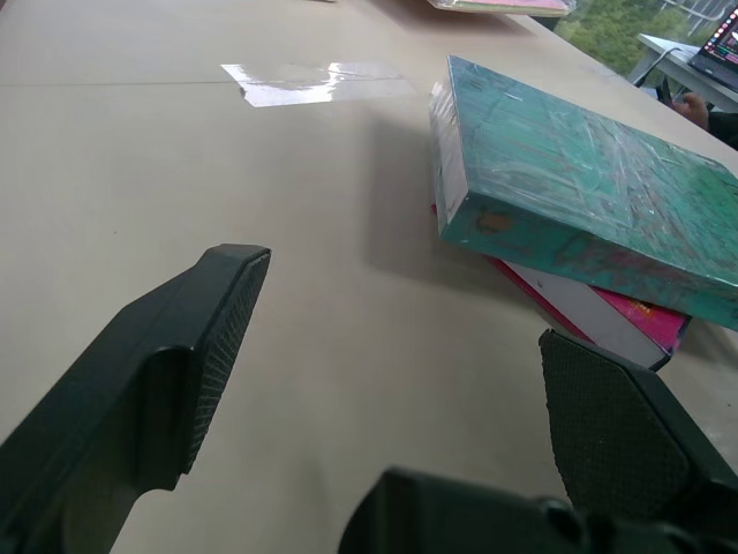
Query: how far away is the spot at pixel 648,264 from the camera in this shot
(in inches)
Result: ~8.4 inches
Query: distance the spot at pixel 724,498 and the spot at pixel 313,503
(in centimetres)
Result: ~9.9 centimetres
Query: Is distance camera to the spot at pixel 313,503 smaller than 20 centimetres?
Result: Yes
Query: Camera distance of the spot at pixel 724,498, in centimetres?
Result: ~6.0 centimetres
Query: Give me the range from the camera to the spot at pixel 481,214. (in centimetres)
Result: ~20.2 centimetres
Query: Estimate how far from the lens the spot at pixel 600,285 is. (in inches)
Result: ~8.8 inches
